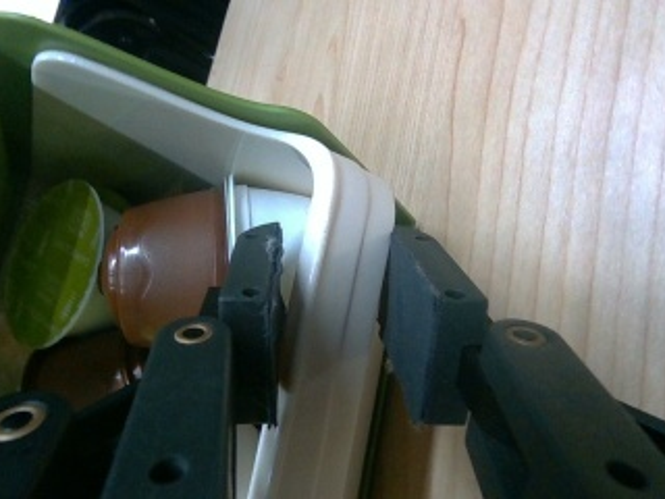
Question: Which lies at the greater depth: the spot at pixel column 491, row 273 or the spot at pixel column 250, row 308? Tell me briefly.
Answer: My answer is the spot at pixel column 491, row 273.

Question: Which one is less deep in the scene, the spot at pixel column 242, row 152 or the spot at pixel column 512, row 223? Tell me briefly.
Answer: It's the spot at pixel column 242, row 152.

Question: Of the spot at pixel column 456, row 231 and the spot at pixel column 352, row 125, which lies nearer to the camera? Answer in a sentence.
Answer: The nearer one is the spot at pixel column 456, row 231.

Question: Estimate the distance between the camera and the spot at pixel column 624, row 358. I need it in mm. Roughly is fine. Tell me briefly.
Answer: Around 99 mm.

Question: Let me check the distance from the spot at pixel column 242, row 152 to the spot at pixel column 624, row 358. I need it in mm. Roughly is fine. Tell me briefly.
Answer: It comes to 92 mm.

